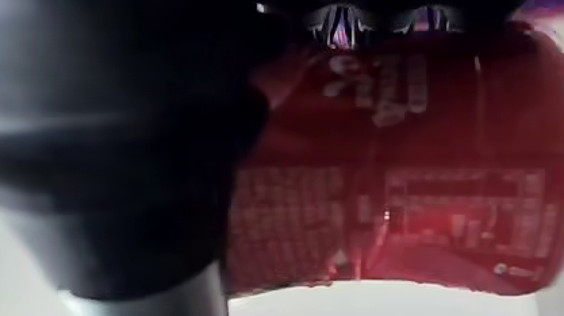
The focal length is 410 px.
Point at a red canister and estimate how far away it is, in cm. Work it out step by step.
Position in the image: (426, 182)
Edges: (406, 279), (407, 35)
Apparent span = sqrt((407 - 406)**2 + (279 - 35)**2) = 244 px
True span ~ 5.1 cm
Distance = focal length * true span / apparent span = 410 * 5.1 / 244 = 8.6 cm
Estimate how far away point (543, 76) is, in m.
0.078
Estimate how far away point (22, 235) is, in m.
0.061
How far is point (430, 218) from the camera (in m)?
0.081
